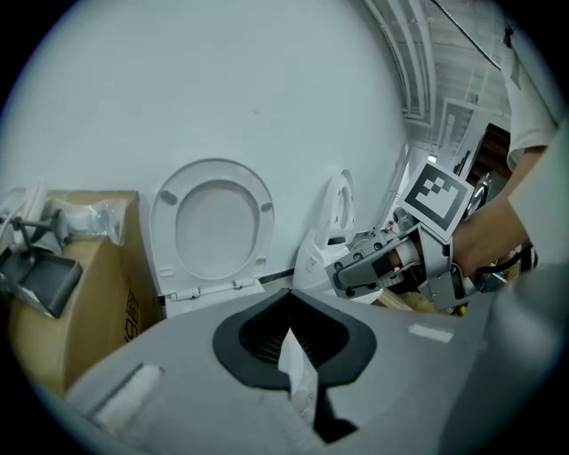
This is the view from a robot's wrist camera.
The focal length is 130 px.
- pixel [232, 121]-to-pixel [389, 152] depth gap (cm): 106.6
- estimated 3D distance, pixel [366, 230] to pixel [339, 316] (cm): 266.9
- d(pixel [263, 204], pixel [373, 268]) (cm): 34.6
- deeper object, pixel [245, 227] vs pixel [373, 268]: pixel [245, 227]
